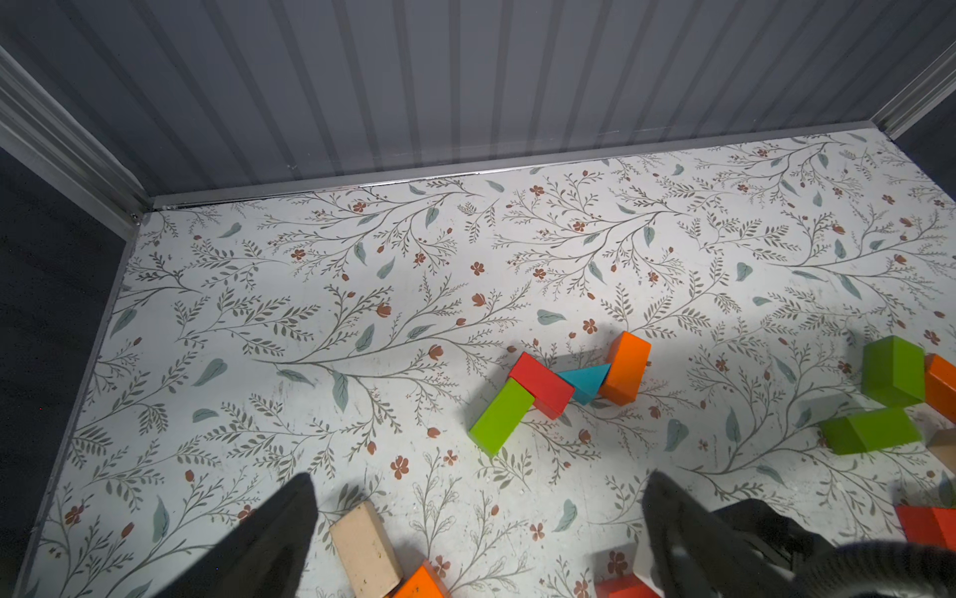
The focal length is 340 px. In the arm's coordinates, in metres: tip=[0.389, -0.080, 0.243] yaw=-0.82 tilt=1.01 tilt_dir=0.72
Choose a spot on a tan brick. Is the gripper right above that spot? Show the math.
Tan brick: at (364, 549)
Going straight down, the gripper lands at: (466, 504)
Gap right in the image ≈ -0.077 m
Gap up in the image ≈ -0.028 m
Image right, in the arm's axes = (cos(yaw), sin(yaw)) = (cos(-0.82), sin(-0.82)) = (0.682, -0.731)
Image up, in the arm's axes = (-sin(yaw), cos(yaw)) = (0.731, 0.682)
Move = gap right × image right + gap up × image up = -0.077 × (0.682, -0.731) + (-0.028) × (0.731, 0.682) = (-0.073, 0.037) m
Target = tip + move = (0.389, -0.080) + (-0.073, 0.037) = (0.316, -0.043) m
Length of the move = √((-0.073)² + 0.037²) = 0.082 m
Lined up (within 0.02 m)? 0.082 ≥ 0.02, so no
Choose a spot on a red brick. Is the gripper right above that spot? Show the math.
Red brick: at (541, 382)
Going straight down, the gripper lands at: (466, 504)
Gap right in the image ≈ 0.069 m
Gap up in the image ≈ 0.092 m
Image right, in the arm's axes = (cos(yaw), sin(yaw)) = (cos(-0.82), sin(-0.82)) = (0.682, -0.731)
Image up, in the arm's axes = (-sin(yaw), cos(yaw)) = (0.731, 0.682)
Move = gap right × image right + gap up × image up = 0.069 × (0.682, -0.731) + 0.092 × (0.731, 0.682) = (0.114, 0.012) m
Target = tip + move = (0.389, -0.080) + (0.114, 0.012) = (0.503, -0.068) m
Length of the move = √(0.114² + 0.012²) = 0.115 m
Lined up (within 0.02 m)? 0.115 ≥ 0.02, so no
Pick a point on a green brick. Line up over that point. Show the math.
Green brick: at (501, 417)
Going straight down, the gripper lands at: (466, 504)
Gap right in the image ≈ 0.030 m
Gap up in the image ≈ 0.062 m
Image right, in the arm's axes = (cos(yaw), sin(yaw)) = (cos(-0.82), sin(-0.82)) = (0.682, -0.731)
Image up, in the arm's axes = (-sin(yaw), cos(yaw)) = (0.731, 0.682)
Move = gap right × image right + gap up × image up = 0.030 × (0.682, -0.731) + 0.062 × (0.731, 0.682) = (0.066, 0.020) m
Target = tip + move = (0.389, -0.080) + (0.066, 0.020) = (0.455, -0.060) m
Length of the move = √(0.066² + 0.020²) = 0.069 m
Lined up already (within 0.02 m)? 0.069 ≥ 0.02, so no
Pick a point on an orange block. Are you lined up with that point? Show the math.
Orange block: at (626, 367)
Going straight down, the gripper lands at: (466, 504)
Gap right in the image ≈ 0.152 m
Gap up in the image ≈ 0.106 m
Image right, in the arm's axes = (cos(yaw), sin(yaw)) = (cos(-0.82), sin(-0.82)) = (0.682, -0.731)
Image up, in the arm's axes = (-sin(yaw), cos(yaw)) = (0.731, 0.682)
Move = gap right × image right + gap up × image up = 0.152 × (0.682, -0.731) + 0.106 × (0.731, 0.682) = (0.181, -0.039) m
Target = tip + move = (0.389, -0.080) + (0.181, -0.039) = (0.570, -0.119) m
Length of the move = √(0.181² + (-0.039)²) = 0.185 m
Lined up (within 0.02 m)? 0.185 ≥ 0.02, so no
